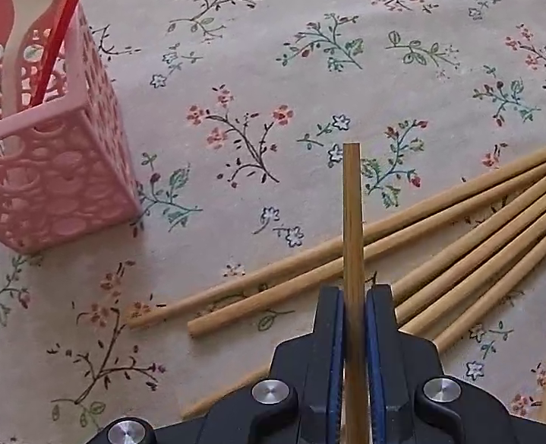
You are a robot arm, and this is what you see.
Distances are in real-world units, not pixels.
- spatial distance the point at column 504, row 366 to the point at column 467, row 221: 3.0 inches
- depth of the point at column 162, row 233: 8.4 inches
- estimated 3D distance, the point at column 12, row 344 to the point at column 213, row 0: 8.9 inches
- farther object (the point at column 57, row 208 | the point at column 213, row 0): the point at column 213, row 0
- viewer distance to the point at column 467, row 221: 8.6 inches
